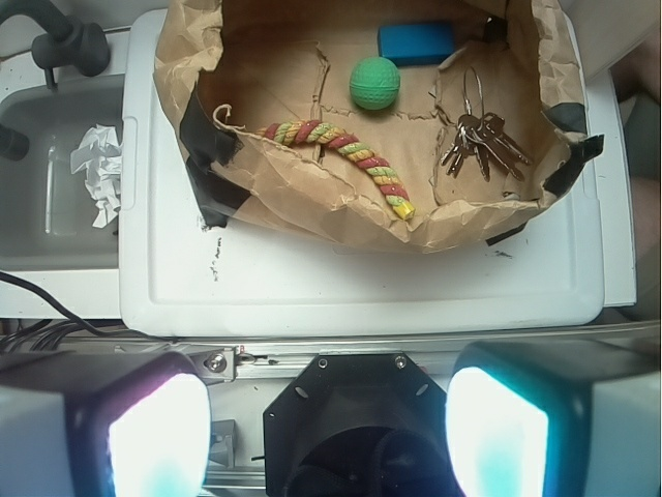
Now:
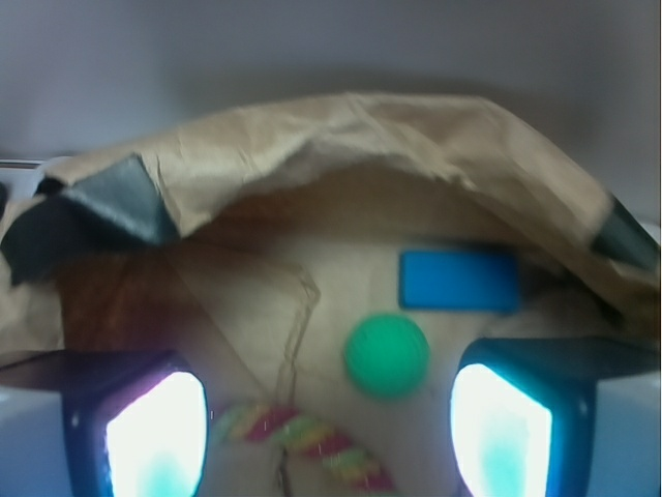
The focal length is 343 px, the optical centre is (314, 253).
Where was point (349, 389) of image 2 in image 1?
[355, 118]
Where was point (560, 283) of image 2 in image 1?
[483, 41]
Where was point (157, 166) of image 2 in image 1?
out of view
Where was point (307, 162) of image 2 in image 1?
out of view
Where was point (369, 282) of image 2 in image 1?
[360, 54]
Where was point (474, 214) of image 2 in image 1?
out of view
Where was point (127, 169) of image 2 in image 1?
out of view
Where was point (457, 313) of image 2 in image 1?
[419, 67]
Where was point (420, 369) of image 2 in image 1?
[392, 76]
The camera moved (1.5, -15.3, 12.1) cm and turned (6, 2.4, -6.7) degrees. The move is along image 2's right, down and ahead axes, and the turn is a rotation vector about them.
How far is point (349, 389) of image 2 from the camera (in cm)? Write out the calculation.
Same point in image 1: (355, 118)
Lens distortion: small
Corrected for the turn = (355, 118) rotated by (-6, -2.4, 6.7) degrees = (352, 163)
Disparity in y = 163 − 389 = -226 px
Pixels from centre = 163 − 253 = -90 px
Depth = (focal length × move down − pixels from centre × move ahead) / disparity = (343 × (-15.3) − (-90) × 12.1) / (-226) = (-5247.9 − (-1089)) / (-226) = -4158.9 / (-226) = 18.4 cm
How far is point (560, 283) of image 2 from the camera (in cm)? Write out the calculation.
Same point in image 1: (483, 41)
Lens distortion: too large to triangulate
Depth ≈ 18.5 cm
